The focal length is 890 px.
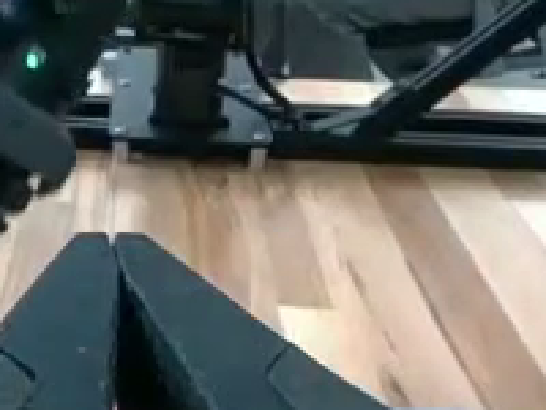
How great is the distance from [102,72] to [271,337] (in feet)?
2.43

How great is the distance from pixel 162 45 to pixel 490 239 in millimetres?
270

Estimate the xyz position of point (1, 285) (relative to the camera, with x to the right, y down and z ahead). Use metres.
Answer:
(-0.163, 0.050, 0.522)

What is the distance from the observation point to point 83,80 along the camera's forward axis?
39.7cm

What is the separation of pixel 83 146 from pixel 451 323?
30.8 cm

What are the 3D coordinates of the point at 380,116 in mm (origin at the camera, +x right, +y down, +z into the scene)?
(78, -69, 721)

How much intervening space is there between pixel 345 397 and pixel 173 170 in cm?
62.0

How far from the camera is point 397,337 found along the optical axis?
539 mm

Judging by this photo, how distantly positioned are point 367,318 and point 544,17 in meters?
0.28

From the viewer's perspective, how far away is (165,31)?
67.3 centimetres

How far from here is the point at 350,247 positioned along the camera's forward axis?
0.62 metres

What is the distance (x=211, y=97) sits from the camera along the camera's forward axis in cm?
70.4

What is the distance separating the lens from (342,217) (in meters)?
0.66

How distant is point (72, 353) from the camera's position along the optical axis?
7.2cm

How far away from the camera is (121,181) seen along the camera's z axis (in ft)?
2.17

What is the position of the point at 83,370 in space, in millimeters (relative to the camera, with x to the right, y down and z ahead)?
(-15, 13, 69)

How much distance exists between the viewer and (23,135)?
30.5 cm
